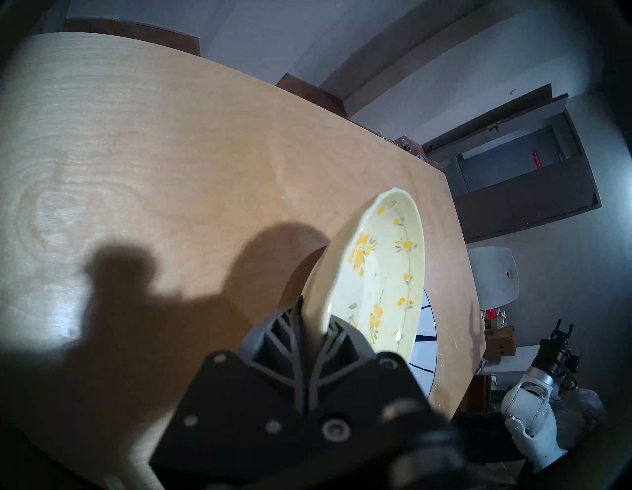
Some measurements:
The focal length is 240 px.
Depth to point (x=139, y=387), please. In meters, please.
Approximately 0.135m.
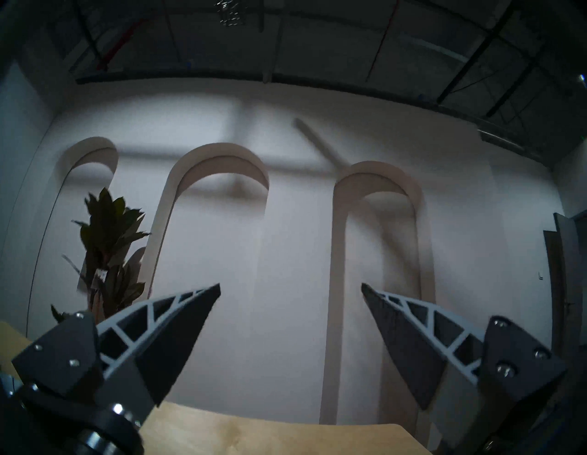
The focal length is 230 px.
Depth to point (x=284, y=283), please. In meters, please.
Approximately 1.471m.
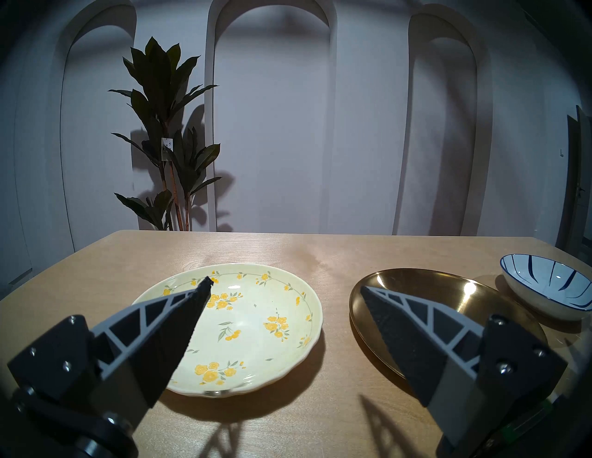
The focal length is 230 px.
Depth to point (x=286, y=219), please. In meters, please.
Approximately 1.723m.
